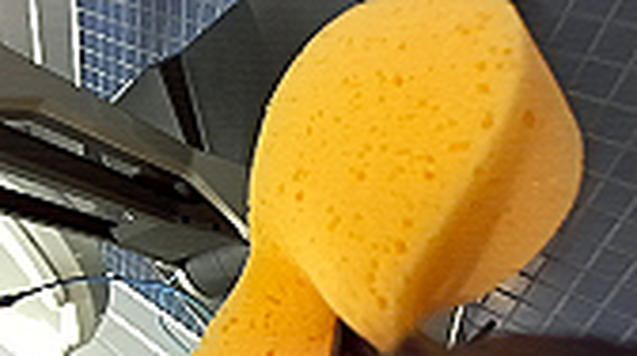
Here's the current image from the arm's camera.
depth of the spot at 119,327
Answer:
roughly 110 cm
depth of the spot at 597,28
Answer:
roughly 46 cm
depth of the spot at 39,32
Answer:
roughly 91 cm
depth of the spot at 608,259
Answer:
roughly 54 cm
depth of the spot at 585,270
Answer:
roughly 56 cm
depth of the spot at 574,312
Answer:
roughly 59 cm
